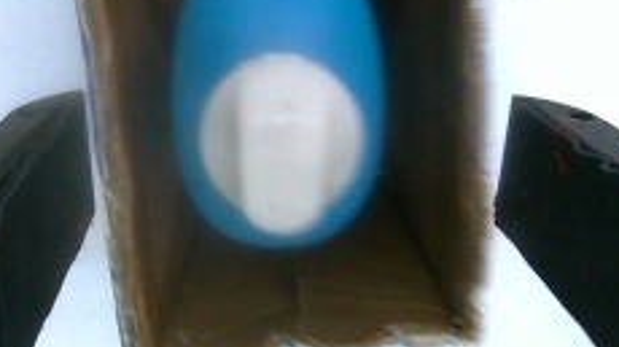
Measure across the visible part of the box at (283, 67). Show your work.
True size: about 9.8 cm
Edge pixels: (91, 74), (481, 61)
Size in the image = sqrt((481 - 91)^2 + (74 - 61)^2) = 390 px
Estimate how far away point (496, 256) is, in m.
0.325
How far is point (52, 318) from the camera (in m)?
0.346
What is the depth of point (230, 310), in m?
0.171
